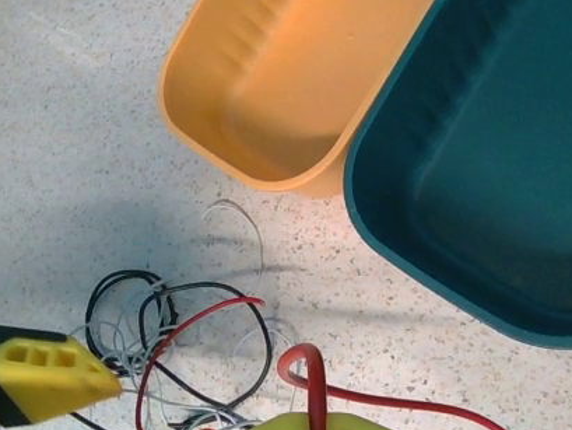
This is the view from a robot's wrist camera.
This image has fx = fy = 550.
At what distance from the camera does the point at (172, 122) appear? About 37 centimeters
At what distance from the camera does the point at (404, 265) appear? About 26 centimeters
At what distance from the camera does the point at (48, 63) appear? About 58 centimeters
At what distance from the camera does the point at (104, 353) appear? About 45 centimeters
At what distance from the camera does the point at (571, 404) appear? About 27 centimeters
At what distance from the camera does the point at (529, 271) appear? About 29 centimeters
